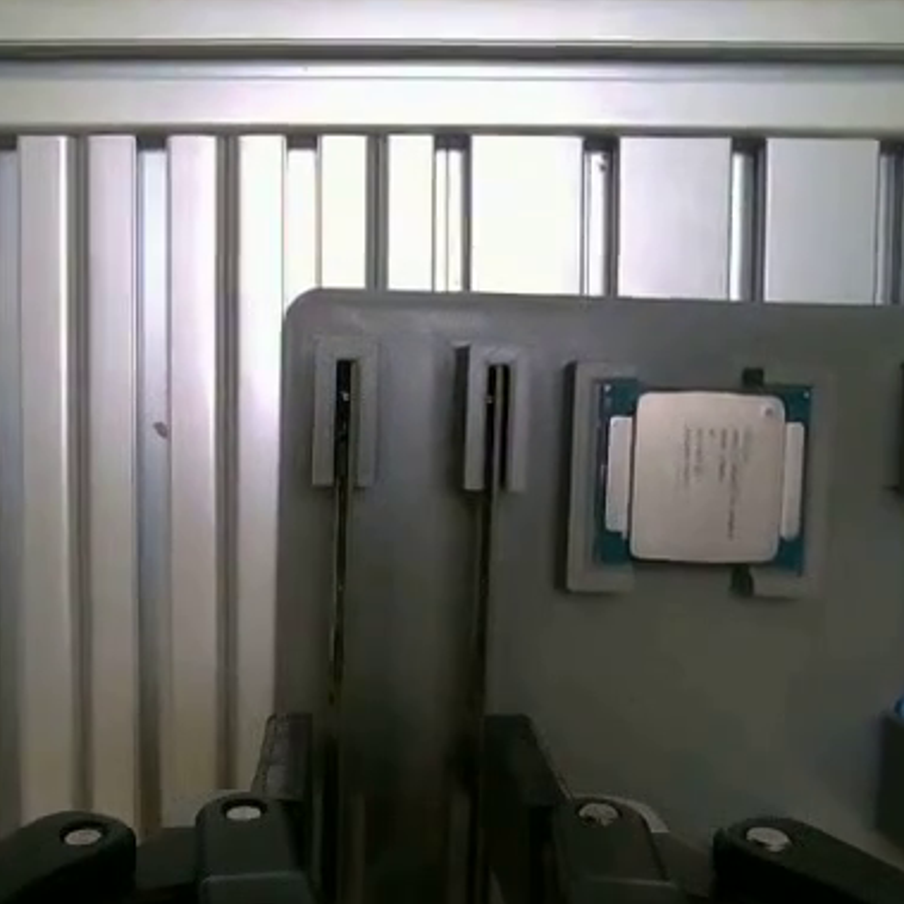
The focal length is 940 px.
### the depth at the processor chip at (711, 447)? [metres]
0.230 metres

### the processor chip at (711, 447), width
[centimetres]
3.8 centimetres

